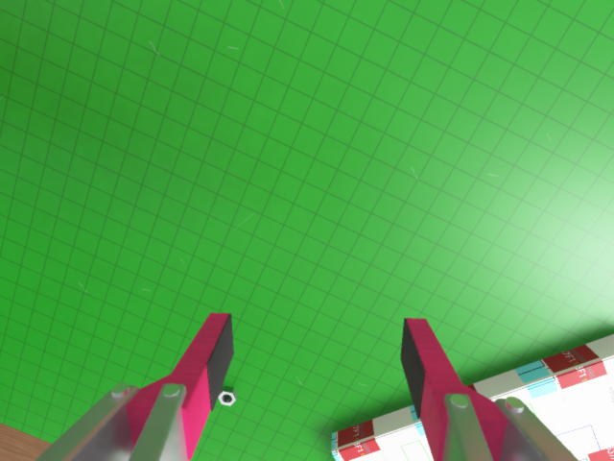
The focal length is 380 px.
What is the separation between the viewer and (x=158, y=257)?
11.25 inches

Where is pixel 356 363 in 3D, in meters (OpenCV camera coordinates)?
(0.039, 0.104, 0.301)

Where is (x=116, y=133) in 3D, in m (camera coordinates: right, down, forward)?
(-0.129, -0.066, 0.260)

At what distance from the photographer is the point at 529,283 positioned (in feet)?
0.89

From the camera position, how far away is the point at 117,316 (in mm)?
303

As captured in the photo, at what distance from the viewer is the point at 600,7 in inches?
8.65

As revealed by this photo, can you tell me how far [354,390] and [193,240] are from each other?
0.569 feet

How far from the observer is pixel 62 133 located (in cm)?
26.3

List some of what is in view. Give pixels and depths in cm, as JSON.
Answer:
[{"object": "nut", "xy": [225, 399], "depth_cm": 31.6}]

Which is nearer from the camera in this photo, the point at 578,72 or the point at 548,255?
the point at 578,72

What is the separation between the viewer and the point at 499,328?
11.17 inches

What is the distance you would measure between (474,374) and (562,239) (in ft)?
0.39

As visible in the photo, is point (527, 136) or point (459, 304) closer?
point (527, 136)

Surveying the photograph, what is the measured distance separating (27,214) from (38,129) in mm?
65

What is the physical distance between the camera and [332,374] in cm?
30.5

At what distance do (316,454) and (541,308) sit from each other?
0.22 m

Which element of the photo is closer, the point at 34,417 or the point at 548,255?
the point at 548,255

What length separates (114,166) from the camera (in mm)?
267
